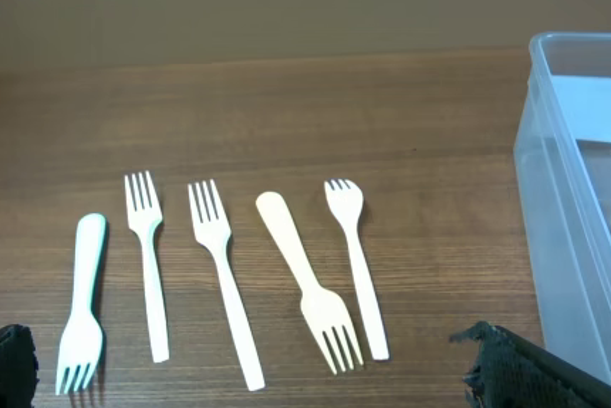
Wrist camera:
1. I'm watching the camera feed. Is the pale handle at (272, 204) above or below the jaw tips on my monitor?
The pale handle at (272, 204) appears above the jaw tips in the shot.
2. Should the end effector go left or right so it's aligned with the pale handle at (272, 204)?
The pale handle at (272, 204)? right.
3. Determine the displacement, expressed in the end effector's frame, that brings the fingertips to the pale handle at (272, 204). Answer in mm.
It's 11 millimetres right, 105 millimetres down and 255 millimetres forward in the gripper's frame.
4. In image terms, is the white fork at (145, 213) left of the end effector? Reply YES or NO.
YES.
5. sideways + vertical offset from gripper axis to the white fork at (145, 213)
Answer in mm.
The alignment correction needed for the white fork at (145, 213) in the end effector's frame is 91 millimetres left and 114 millimetres down.
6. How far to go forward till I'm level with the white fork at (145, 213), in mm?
Close to 254 millimetres.
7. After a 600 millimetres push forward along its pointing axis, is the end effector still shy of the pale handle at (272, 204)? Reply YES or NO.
NO.
